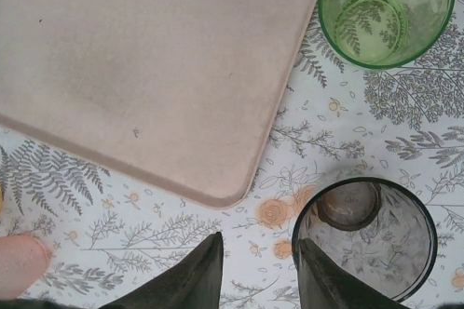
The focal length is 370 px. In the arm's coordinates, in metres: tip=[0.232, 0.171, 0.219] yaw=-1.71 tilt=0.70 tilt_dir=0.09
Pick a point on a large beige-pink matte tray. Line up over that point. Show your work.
Large beige-pink matte tray: pixel (151, 75)
Spot straight below the gripper: (302, 176)
Error right in the image ≈ -0.145 m
Error up in the image ≈ 0.094 m
Image right, in the arm's axes = (cos(yaw), sin(yaw)) = (cos(-1.71), sin(-1.71)) = (-0.139, -0.990)
Image up, in the arm's axes = (-sin(yaw), cos(yaw)) = (0.990, -0.139)
Move = error right × image right + error up × image up = -0.145 × (-0.139, -0.990) + 0.094 × (0.990, -0.139) = (0.113, 0.130) m
New position = tip + move = (0.232, 0.171) + (0.113, 0.130) = (0.345, 0.301) m
Length of the move = √(0.113² + 0.130²) = 0.172 m
Lined up to begin with (within 0.02 m)? 0.172 ≥ 0.02, so no
